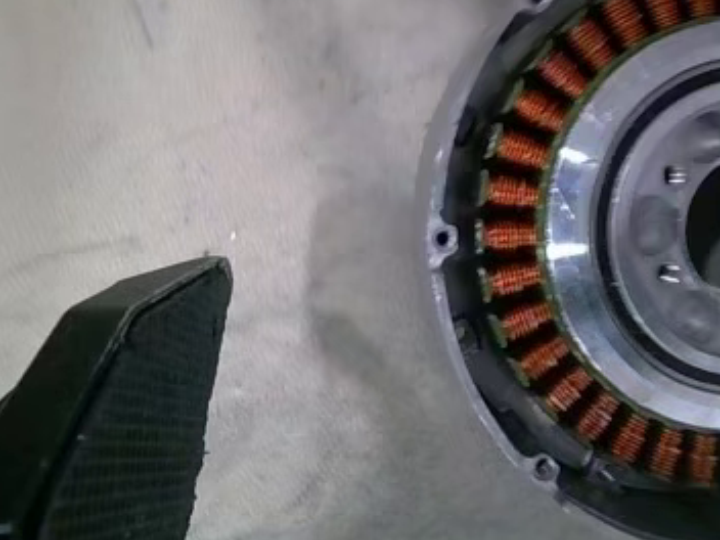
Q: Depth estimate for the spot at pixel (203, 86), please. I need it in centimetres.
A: 13.1cm
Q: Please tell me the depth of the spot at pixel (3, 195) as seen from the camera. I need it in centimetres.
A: 13.1cm
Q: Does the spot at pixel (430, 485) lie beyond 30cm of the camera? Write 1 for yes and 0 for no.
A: 0
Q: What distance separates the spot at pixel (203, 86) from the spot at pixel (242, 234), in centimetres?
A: 2.4cm
